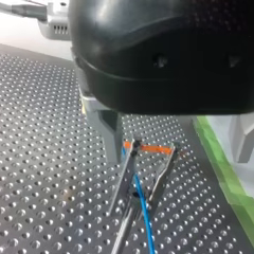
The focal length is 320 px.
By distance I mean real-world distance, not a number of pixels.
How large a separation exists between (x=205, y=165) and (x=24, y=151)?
284 millimetres

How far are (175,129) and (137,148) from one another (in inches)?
17.36

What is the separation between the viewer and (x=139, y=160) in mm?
493

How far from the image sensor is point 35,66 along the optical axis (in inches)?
28.53

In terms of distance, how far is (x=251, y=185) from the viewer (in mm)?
514

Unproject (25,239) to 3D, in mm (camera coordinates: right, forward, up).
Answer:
(-97, 316, -108)

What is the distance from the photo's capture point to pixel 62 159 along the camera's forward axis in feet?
1.46

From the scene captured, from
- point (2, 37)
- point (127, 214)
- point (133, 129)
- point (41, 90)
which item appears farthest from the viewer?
point (2, 37)

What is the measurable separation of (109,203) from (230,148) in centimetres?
32.1

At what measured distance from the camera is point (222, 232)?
1.298 ft

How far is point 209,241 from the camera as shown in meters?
0.37

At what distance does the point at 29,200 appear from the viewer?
0.36m

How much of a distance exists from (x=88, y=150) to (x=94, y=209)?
0.389 ft

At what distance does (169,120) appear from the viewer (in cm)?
65.7

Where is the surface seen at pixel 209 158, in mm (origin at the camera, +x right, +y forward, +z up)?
(147, 557, -55)

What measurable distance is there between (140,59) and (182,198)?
0.39 metres

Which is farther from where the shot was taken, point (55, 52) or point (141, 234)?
point (55, 52)

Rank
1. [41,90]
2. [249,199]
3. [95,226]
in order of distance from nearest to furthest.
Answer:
[95,226], [249,199], [41,90]

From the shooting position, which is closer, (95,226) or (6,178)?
(95,226)

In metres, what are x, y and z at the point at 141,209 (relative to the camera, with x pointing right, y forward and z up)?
(0.010, 0.223, -0.057)

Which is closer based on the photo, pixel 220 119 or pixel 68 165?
pixel 68 165

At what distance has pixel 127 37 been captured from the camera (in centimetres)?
7.3
